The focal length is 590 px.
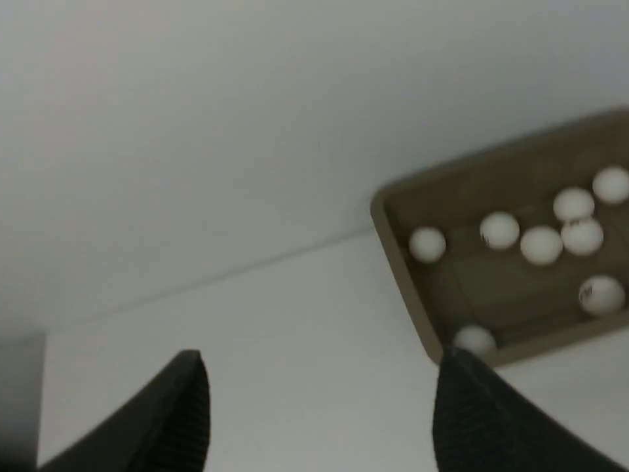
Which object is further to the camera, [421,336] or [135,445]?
[421,336]

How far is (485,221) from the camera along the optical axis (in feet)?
2.066

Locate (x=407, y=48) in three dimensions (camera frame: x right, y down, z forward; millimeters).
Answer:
(79, -160, 509)

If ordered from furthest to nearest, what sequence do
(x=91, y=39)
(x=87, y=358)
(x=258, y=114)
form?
(x=87, y=358)
(x=258, y=114)
(x=91, y=39)

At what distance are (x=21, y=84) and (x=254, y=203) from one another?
0.791 feet

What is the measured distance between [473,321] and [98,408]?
413 mm

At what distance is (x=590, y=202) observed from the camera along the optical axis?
0.615 m

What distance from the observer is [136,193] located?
1.846 ft

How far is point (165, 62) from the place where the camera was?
463mm

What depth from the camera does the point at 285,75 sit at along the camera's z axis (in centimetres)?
49.8

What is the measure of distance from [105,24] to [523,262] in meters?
0.455

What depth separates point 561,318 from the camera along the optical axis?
578mm

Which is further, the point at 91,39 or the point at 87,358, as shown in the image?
the point at 87,358

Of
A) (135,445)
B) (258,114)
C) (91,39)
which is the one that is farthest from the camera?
(258,114)

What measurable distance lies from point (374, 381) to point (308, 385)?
0.068m

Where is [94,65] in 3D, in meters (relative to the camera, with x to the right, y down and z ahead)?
(-0.167, -0.129, 0.452)

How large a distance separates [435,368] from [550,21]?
33.7 cm

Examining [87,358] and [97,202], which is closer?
[97,202]

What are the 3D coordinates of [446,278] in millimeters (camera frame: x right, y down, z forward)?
(140, 46, 627)

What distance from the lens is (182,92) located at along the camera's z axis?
1.599 ft

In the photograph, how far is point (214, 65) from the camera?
0.475 m

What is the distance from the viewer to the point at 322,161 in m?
0.586

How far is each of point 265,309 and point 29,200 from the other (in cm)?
26.9
